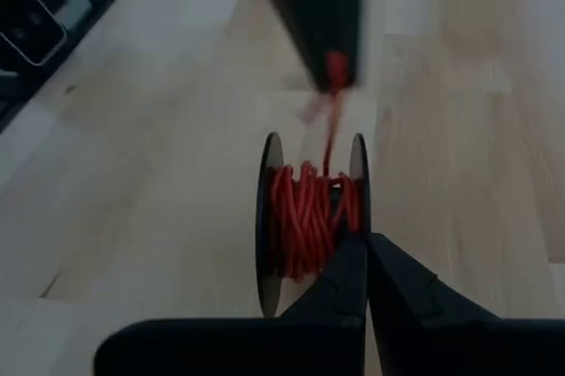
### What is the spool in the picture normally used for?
It is used to hold wound cord or thread neatly.

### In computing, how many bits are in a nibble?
Four bits

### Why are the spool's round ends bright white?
They aren't white; they're black.

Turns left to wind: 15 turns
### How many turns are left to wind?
There are 15 turns left to wind.

### Please say if the small black spool at <309, 226> is on the left or right of the tool. Use a full sentence.
Relative to my fingers, the small black spool at <309, 226> is on my left.

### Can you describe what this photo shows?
A dark gripper holds a black spool wound with red cord above a pale wooden surface, with a blurry dark object near the top where the cord leads.

### What is the forward (approach-axis) distance from the jaw tips to the small black spool at <309, 226>? Give it in inches. Use a full sentence.
The gripper's remaining advance to be level with the small black spool at <309, 226> is 0.2 inches.

